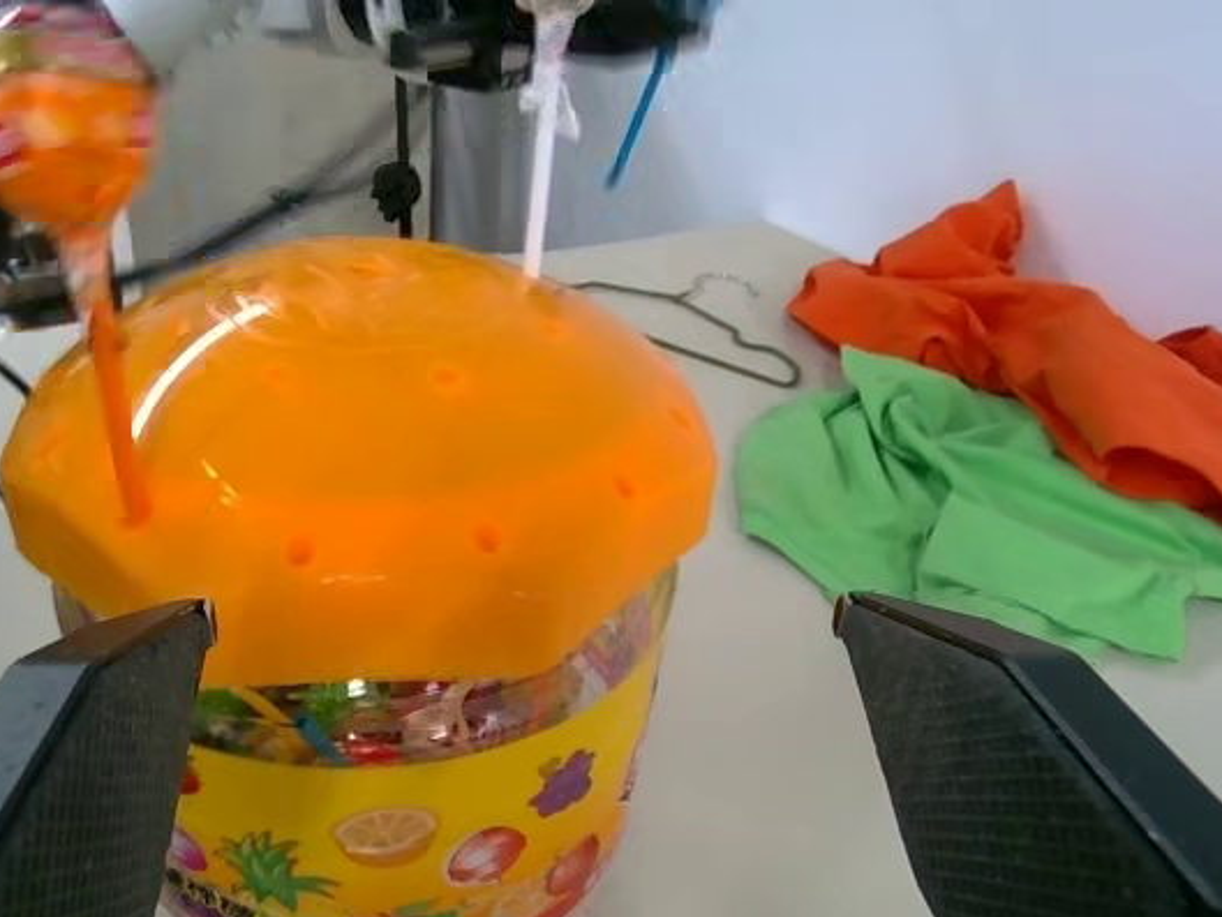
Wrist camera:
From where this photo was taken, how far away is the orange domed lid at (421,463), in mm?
Around 154 millimeters

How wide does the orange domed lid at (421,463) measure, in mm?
Around 137 millimeters

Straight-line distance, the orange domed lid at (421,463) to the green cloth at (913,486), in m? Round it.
Around 0.45 meters

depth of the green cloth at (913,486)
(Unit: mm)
Around 525 millimeters

